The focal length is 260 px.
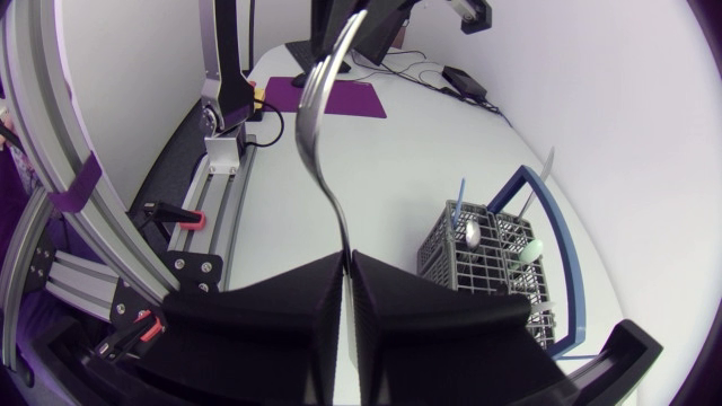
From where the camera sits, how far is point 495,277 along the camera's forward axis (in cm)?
24.2

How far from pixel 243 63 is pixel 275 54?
188.5 centimetres

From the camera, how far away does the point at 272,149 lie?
51.9 centimetres

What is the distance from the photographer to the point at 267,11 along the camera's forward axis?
2058 mm

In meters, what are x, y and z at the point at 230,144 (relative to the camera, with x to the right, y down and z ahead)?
(-0.195, -0.073, 0.381)

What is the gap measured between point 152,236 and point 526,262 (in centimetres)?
154.8

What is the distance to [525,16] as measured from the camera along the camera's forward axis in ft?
2.198

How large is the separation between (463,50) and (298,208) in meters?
1.292

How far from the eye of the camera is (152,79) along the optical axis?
1169 mm

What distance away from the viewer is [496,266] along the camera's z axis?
0.254 m

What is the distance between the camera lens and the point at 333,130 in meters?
0.602

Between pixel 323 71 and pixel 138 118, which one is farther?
pixel 138 118

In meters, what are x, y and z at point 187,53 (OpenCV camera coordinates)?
(-1.297, -1.088, 1.525)

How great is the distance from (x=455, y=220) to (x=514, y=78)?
0.905 meters

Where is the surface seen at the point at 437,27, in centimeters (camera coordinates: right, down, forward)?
(57.8, -108.7, 139.6)

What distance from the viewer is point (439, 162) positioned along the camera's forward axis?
580 mm

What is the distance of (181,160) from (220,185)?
139.5cm

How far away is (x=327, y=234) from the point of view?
39.8 centimetres

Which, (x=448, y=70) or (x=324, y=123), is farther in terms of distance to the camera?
(x=448, y=70)

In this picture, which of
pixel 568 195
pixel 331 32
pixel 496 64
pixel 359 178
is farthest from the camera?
pixel 496 64

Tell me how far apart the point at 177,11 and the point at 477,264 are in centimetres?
216.7

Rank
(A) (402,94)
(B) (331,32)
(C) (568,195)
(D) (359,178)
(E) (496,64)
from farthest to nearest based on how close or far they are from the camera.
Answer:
(E) (496,64), (A) (402,94), (C) (568,195), (D) (359,178), (B) (331,32)

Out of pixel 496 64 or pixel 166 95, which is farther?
pixel 166 95
